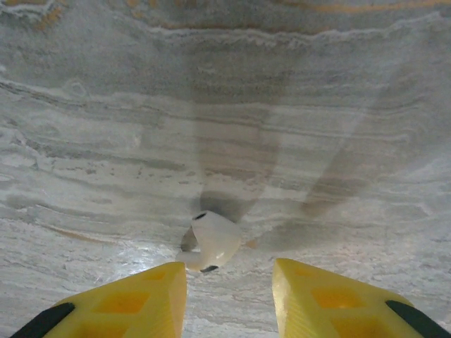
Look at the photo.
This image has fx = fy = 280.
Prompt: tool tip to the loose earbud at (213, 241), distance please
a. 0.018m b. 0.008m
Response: a

